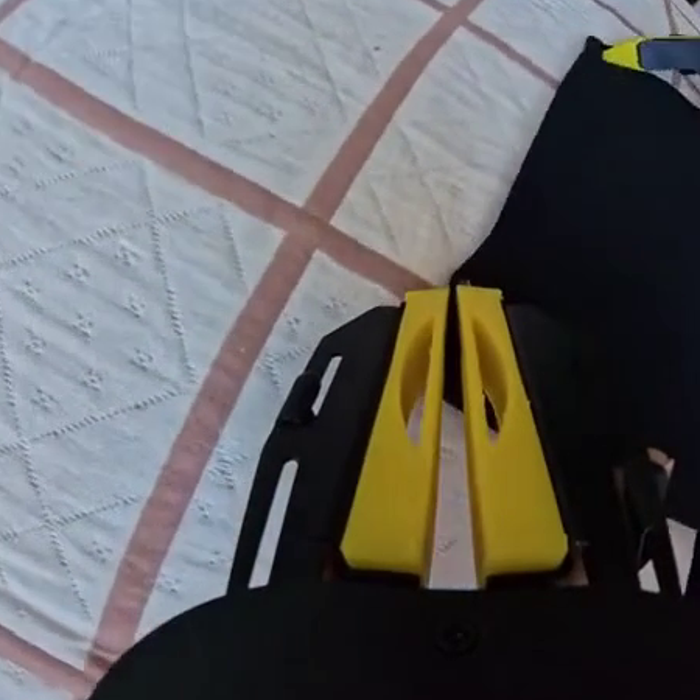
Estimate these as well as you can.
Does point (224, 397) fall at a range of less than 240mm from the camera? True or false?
true

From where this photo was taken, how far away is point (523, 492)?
approximately 69mm

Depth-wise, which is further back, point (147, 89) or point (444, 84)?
point (444, 84)

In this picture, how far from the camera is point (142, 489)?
approximately 127mm

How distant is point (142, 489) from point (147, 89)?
approximately 147mm

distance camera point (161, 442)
approximately 132mm

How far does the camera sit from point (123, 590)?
approximately 119mm

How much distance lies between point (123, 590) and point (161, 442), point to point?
approximately 49mm

